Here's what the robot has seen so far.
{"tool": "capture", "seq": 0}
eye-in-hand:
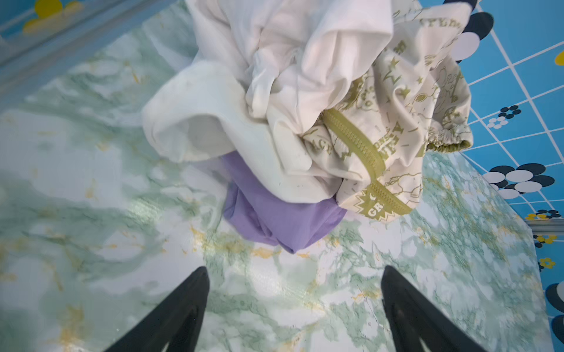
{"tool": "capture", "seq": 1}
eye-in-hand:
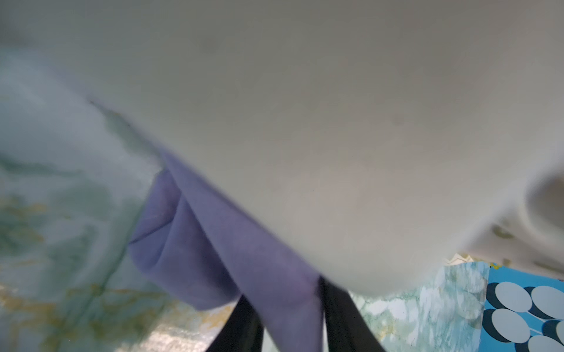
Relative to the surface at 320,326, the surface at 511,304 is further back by 0.55 m.
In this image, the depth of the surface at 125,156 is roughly 0.08 m.
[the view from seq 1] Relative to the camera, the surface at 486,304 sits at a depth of 0.66 m.
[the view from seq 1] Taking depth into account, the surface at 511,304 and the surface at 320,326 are 0.94 m apart.
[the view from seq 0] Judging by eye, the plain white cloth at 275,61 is 0.17 m from the camera.
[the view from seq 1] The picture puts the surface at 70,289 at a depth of 0.07 m.
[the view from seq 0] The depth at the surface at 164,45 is 0.24 m.
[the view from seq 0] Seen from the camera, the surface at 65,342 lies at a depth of 0.15 m.
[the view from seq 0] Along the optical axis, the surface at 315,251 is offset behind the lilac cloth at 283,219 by 0.06 m.
